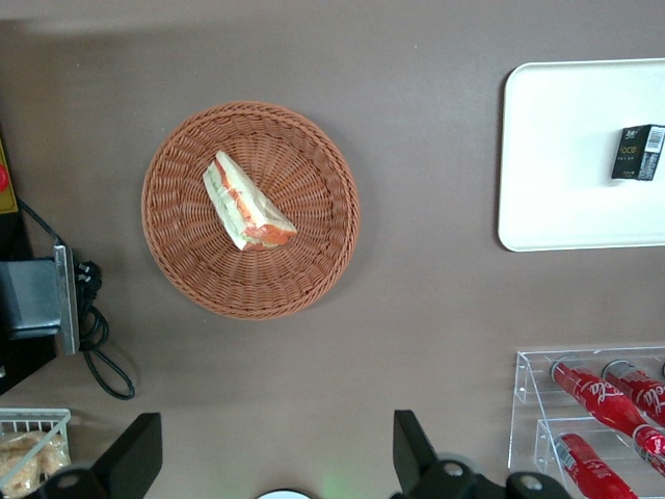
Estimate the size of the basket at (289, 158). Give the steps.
Real size ≈ 29.3 cm
Edges: (172, 132), (329, 289)
Size in the image = √((329 − 172)² + (289 − 132)²) = 222 px
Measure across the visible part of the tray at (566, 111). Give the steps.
Real size ≈ 26.9 cm
Edges: (581, 61), (581, 247)
Size in the image = 247 − 61 = 186 px
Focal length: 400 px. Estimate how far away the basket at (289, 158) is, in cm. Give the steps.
Depth = focal length × real size / size in the image = 400 × 29.3 / 222 = 52.8 cm
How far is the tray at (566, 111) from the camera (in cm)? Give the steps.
Depth = focal length × real size / size in the image = 400 × 26.9 / 186 = 57.8 cm
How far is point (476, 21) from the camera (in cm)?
55.2
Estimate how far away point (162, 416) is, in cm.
66.2
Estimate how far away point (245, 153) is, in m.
0.564
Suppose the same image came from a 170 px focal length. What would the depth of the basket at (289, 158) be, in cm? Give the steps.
Depth = focal length × real size / size in the image = 170 × 29.3 / 222 = 22.4 cm
